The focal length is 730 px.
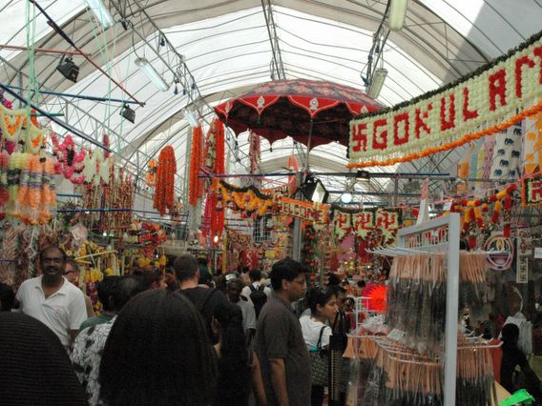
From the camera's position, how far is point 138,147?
24674 millimetres

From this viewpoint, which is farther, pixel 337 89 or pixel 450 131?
pixel 337 89

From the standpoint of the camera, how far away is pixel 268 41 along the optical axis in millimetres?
20891

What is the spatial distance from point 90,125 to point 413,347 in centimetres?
1802

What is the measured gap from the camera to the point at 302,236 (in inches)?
435

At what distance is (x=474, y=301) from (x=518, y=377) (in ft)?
15.2

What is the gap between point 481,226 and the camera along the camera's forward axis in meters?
8.60

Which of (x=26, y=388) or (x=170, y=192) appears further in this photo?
(x=170, y=192)

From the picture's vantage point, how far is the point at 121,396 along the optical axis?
2.05m

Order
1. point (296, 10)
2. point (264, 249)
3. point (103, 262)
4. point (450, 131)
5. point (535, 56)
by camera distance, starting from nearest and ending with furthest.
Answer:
point (535, 56)
point (450, 131)
point (103, 262)
point (296, 10)
point (264, 249)

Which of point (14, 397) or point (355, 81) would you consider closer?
point (14, 397)

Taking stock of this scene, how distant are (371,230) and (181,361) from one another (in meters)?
9.31

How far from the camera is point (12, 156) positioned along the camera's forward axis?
281 inches

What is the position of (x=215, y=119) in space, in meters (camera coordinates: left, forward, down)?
(1.06, 13.82, -1.59)

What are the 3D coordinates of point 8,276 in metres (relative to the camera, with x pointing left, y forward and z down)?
(2.80, 7.75, 0.79)

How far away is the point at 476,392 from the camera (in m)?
3.58

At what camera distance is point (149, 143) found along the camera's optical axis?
2611 cm

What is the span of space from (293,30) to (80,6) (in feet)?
22.1

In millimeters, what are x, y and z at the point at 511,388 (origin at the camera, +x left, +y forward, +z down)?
(-2323, 6987, 1790)

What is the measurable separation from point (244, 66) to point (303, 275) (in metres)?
19.0

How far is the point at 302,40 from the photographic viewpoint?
20.0 m

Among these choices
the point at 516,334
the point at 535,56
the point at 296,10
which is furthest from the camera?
the point at 296,10

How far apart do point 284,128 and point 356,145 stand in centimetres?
501
